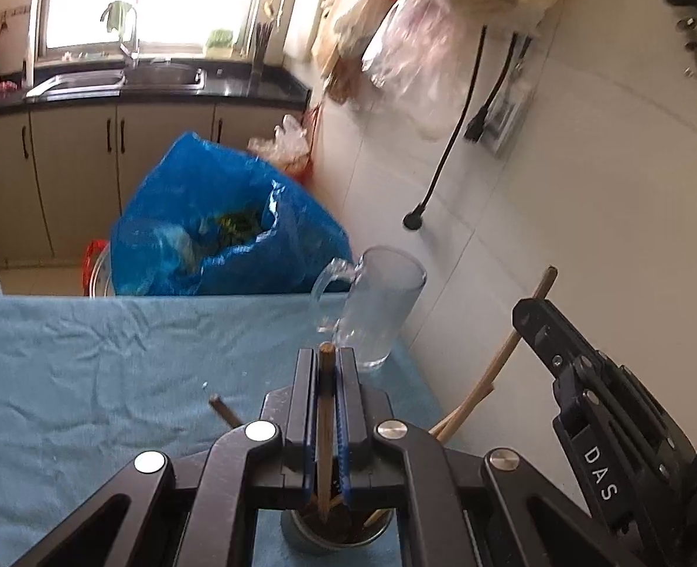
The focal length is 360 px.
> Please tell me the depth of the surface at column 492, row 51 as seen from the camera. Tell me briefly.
About 433 millimetres from the camera.
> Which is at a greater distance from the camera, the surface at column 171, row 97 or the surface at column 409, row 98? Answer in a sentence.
I think the surface at column 171, row 97.
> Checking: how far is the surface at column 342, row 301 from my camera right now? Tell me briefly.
Close to 563 millimetres.
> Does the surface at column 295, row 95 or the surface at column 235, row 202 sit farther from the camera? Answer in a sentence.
The surface at column 295, row 95 is further.
